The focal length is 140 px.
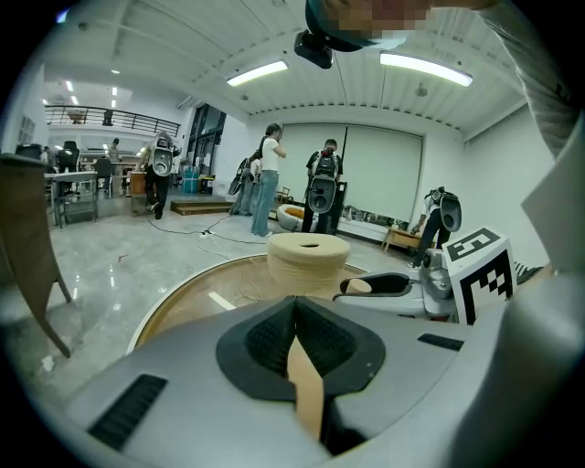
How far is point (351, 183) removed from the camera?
298.9 cm

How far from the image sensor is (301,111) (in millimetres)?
2940

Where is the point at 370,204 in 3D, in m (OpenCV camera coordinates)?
(1.816, -0.637, 2.878)

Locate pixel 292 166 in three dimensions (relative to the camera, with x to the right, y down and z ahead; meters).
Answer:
(0.032, -1.793, 3.564)

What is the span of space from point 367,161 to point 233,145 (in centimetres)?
425.9

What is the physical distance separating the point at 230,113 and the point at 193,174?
95.78 inches

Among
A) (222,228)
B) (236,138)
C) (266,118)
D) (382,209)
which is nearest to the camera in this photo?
(222,228)

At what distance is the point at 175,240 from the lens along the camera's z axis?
134.3 centimetres

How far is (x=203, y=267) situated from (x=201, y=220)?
5.368 feet

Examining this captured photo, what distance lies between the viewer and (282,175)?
3.736 metres

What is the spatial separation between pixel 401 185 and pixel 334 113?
2.316 metres

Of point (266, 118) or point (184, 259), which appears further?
point (266, 118)

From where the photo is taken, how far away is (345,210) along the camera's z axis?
3014 millimetres

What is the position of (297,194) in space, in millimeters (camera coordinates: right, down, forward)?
(156, -1025, 3648)

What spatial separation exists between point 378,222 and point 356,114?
259.3cm

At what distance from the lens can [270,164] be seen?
1.719m

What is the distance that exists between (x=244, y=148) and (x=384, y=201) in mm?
4333

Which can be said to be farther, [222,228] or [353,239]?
[353,239]

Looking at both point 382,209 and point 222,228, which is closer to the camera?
point 222,228

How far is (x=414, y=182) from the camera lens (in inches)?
92.83

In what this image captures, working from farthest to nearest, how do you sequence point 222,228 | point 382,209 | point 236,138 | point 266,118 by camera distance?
point 236,138, point 266,118, point 382,209, point 222,228

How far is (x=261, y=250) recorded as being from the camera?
1569 mm

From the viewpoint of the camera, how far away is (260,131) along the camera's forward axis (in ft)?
11.768
